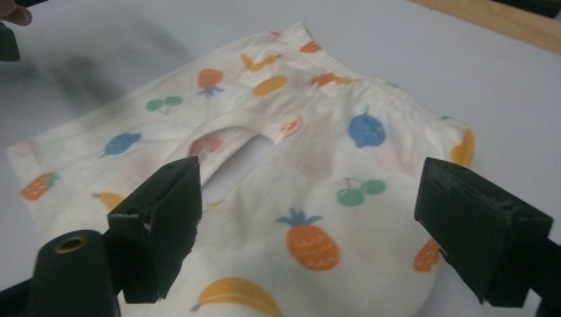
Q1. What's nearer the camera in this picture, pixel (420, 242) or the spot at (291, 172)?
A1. Pixel (420, 242) is closest.

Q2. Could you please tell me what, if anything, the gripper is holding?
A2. The gripper's jaws are open and don't appear to be holding anything.

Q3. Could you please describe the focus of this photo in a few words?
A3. Slightly soft and blurry.

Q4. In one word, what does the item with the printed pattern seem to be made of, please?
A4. Fabric

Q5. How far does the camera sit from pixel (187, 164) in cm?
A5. That's 8.8 centimetres.

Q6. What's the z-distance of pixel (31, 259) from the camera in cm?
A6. I'd say 18.0 centimetres.

